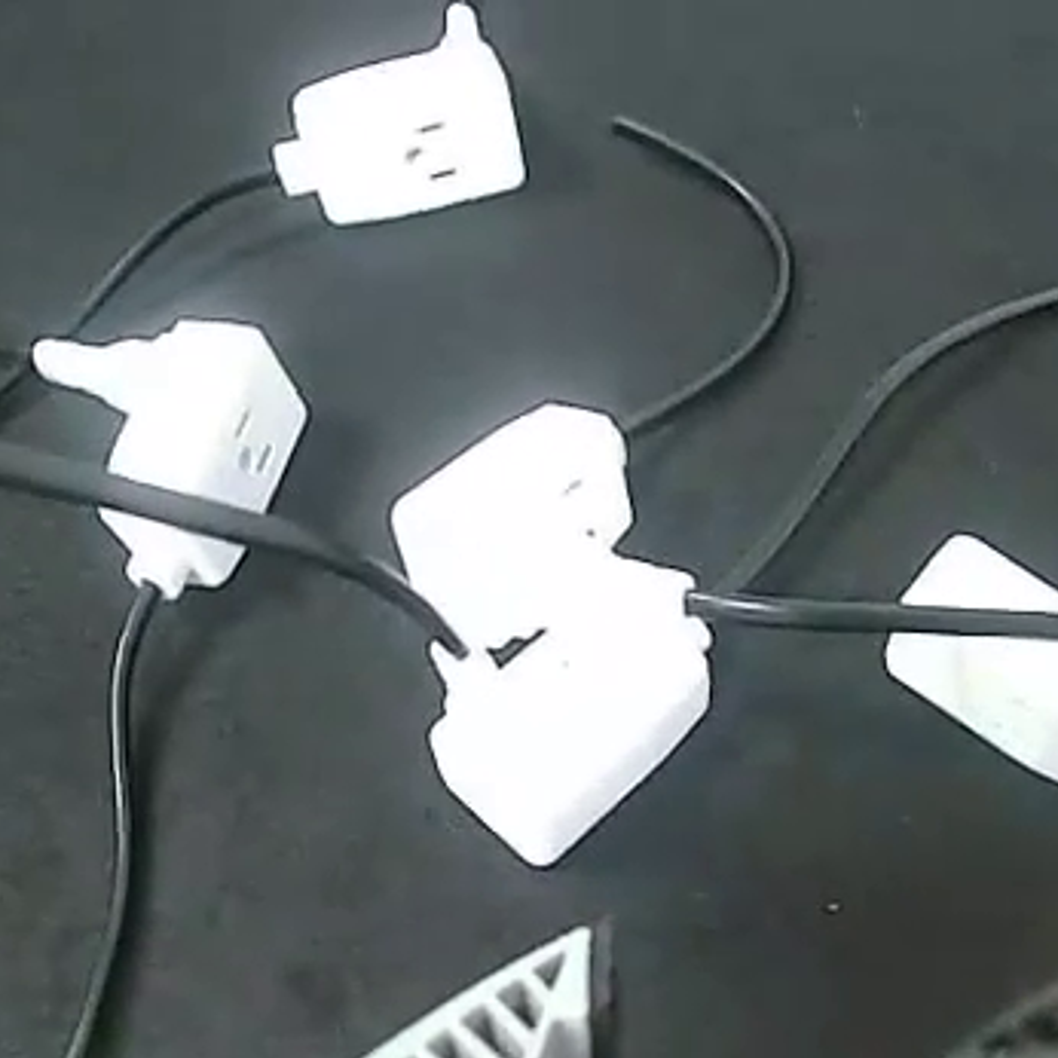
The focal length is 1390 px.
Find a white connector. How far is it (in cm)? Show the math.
Location: (414, 136)
Opposite edges: (310, 191), (506, 84)
Size in pixels = √((506 − 310)² + (191 − 84)²) = 223 px
Physical size ≈ 5.2 cm
Depth = focal length × physical size ÷ size in pixels = 1390 × 5.2 ÷ 223 = 32.4 cm
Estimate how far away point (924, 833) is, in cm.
26.4
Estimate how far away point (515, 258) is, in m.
0.329
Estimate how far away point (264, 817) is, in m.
0.268
